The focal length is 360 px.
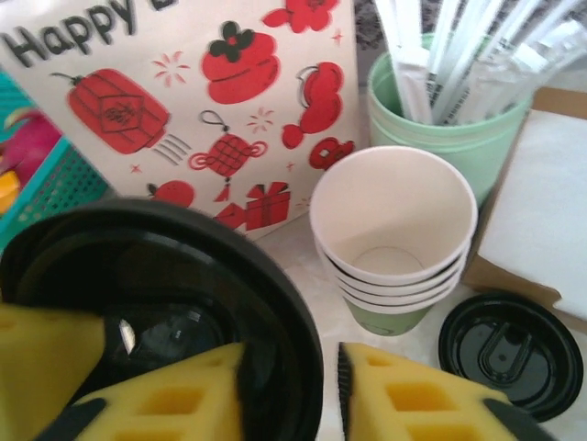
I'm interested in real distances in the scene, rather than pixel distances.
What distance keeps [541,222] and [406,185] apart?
6.51 inches

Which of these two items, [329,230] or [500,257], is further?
[500,257]

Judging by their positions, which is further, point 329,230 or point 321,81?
point 321,81

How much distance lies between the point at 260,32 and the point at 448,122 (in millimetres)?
160

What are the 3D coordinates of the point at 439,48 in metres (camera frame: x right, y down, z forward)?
(0.110, -0.132, 0.269)

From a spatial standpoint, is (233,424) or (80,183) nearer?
(233,424)

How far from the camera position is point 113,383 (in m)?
0.111

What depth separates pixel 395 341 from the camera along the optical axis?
307 mm

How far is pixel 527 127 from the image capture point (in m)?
0.367

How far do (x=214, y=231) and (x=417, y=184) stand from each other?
17.7cm

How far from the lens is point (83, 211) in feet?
0.264

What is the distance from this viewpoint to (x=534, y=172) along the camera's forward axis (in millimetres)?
340

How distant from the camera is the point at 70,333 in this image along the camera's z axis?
95 millimetres

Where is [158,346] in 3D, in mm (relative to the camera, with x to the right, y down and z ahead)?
(-42, 38, 110)

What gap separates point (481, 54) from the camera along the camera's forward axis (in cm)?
25.5

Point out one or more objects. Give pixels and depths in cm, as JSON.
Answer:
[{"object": "lid", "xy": [175, 304], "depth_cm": 10.7}]

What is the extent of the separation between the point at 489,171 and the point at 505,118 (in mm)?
55

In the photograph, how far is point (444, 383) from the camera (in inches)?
2.70
